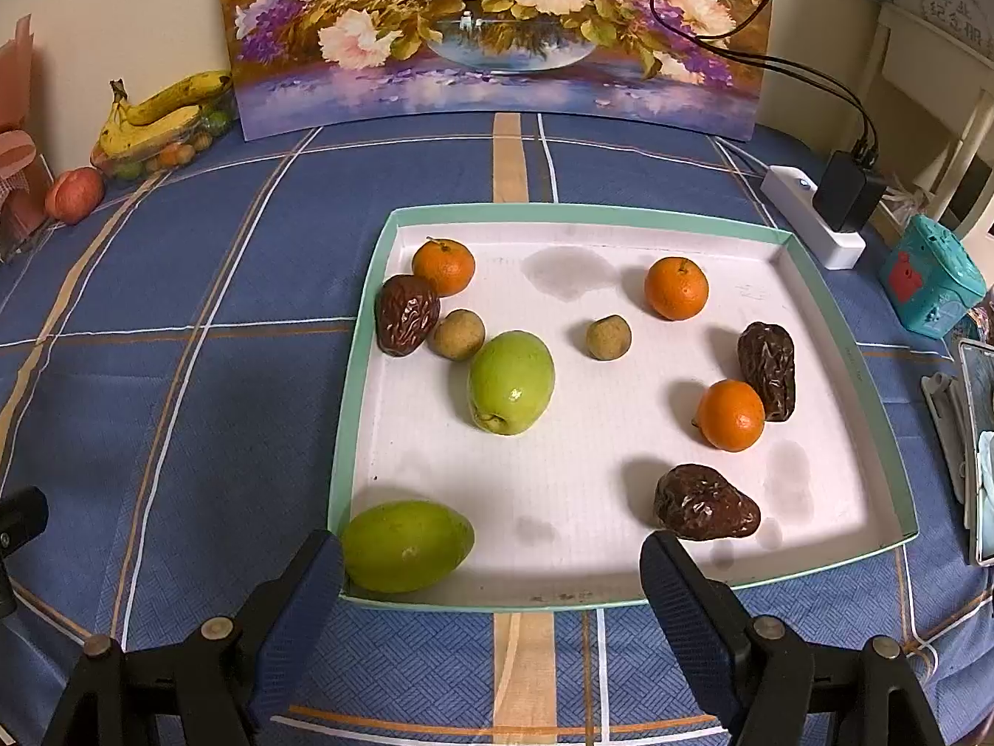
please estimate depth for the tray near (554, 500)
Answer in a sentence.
The camera's distance to the tray near (554, 500) comes out to 20.0 centimetres.
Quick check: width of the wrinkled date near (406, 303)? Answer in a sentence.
The real-world width of the wrinkled date near (406, 303) is close to 3.3 centimetres.
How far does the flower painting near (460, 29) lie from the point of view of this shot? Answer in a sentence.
The scene depth at the flower painting near (460, 29) is 32.6 centimetres.
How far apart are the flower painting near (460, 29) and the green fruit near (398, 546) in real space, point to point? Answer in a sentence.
The vector from the flower painting near (460, 29) to the green fruit near (398, 546) has a length of 45.9 centimetres.
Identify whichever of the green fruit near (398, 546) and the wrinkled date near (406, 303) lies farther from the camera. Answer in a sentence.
Between the green fruit near (398, 546) and the wrinkled date near (406, 303), the greater distance from the camera belongs to the wrinkled date.
